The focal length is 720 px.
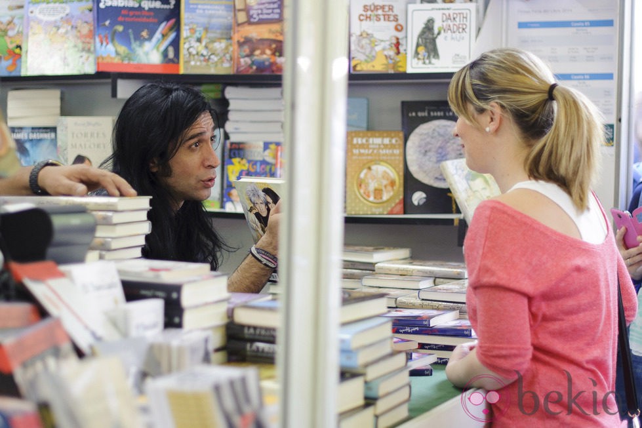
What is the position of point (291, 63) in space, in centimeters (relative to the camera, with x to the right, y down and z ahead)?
(-3, -17, 82)

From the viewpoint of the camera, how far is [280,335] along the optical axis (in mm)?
802

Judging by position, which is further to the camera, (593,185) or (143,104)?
(143,104)

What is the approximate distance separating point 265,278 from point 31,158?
1671 mm

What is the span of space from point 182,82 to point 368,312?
2.18 meters

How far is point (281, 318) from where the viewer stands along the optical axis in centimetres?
80

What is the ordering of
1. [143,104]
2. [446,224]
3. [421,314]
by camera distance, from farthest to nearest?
1. [446,224]
2. [143,104]
3. [421,314]

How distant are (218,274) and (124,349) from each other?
0.88 feet

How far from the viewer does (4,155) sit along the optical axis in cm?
84

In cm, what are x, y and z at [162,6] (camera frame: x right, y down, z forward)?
(-67, -88, 306)

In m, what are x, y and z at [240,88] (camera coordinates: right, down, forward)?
(-0.34, -0.54, 3.09)

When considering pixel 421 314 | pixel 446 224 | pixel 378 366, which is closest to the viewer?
pixel 378 366

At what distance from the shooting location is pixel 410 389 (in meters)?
1.40

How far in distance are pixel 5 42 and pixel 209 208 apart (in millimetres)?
1272

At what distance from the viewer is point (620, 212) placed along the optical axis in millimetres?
2508

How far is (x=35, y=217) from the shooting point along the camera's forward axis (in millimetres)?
962

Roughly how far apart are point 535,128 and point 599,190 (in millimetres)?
1369

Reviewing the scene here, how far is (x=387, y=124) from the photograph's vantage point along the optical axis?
3129mm

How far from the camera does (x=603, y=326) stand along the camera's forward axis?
1.49 meters

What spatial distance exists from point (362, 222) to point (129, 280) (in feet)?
6.06

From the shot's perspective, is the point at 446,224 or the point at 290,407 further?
the point at 446,224

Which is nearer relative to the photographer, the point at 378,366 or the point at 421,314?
the point at 378,366

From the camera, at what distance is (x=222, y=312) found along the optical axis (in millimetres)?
1164
